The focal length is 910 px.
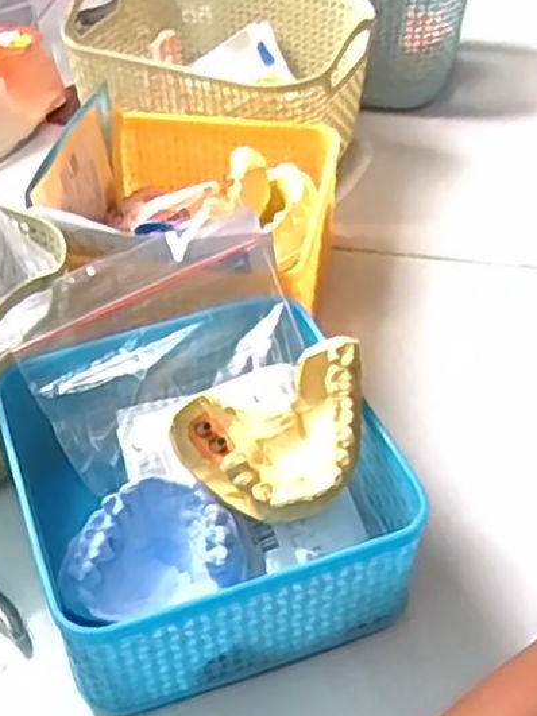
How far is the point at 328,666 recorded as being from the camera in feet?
1.086

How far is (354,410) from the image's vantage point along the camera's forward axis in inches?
12.76

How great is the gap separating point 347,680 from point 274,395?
10.9cm

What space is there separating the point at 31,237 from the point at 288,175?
0.468 feet

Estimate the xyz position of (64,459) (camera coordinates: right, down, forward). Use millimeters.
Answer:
(-81, 40, 352)

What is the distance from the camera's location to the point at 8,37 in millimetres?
585

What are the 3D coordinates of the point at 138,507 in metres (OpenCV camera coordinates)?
(-0.048, 0.055, 0.331)

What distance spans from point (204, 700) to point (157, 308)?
150 mm

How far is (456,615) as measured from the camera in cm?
34.3

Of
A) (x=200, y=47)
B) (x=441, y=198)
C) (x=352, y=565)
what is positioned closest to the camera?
(x=352, y=565)

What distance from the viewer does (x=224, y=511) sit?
1.059 feet

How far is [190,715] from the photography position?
31.6 centimetres

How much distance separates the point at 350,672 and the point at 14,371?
0.562 feet

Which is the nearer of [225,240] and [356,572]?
[356,572]

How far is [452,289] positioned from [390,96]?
0.566 ft

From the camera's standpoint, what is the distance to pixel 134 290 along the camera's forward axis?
1.176 feet

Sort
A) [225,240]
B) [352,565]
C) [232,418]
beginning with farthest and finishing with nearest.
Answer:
1. [225,240]
2. [232,418]
3. [352,565]

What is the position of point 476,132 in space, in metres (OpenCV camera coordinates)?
(0.128, -0.139, 0.593)

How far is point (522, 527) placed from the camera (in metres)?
0.383

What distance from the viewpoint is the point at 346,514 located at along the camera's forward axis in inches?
13.46

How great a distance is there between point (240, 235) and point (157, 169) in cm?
15.7

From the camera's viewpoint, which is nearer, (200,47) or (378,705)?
(378,705)

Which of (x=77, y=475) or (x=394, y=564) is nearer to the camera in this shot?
(x=394, y=564)
